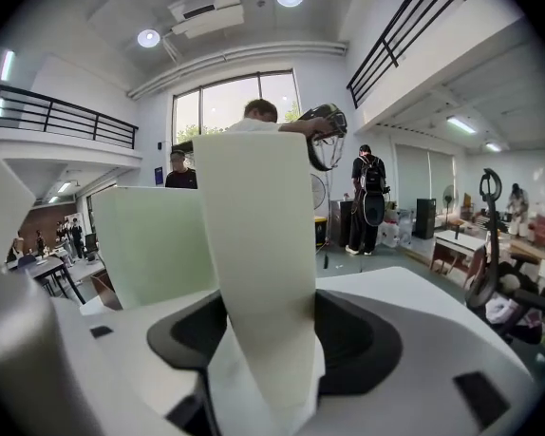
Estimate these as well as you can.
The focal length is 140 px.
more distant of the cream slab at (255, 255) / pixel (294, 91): pixel (294, 91)
